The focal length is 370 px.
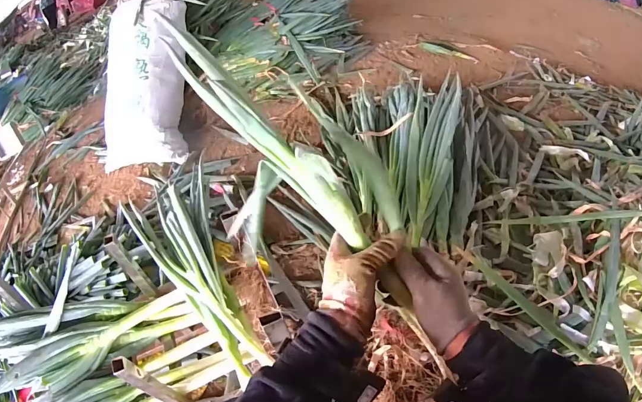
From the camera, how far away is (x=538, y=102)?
56.14 inches

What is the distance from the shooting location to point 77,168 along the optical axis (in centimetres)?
159.4

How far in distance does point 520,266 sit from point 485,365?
2.141ft

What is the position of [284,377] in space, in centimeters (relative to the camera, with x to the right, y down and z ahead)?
(-4.0, 16.6, 32.3)

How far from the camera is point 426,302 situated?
0.36 meters

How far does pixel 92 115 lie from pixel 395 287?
2465 mm

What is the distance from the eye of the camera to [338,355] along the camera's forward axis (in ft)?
1.11

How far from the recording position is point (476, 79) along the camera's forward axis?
1.60 m

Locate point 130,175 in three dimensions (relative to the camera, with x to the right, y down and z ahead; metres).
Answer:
(-0.859, -0.127, 1.487)

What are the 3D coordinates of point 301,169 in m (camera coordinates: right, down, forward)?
(-0.022, -0.035, 0.401)

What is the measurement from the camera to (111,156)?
4.860ft

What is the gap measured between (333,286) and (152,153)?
4.394 ft

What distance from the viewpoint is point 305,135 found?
4.806ft

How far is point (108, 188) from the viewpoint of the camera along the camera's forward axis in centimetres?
146.3

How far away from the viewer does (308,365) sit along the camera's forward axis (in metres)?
0.33
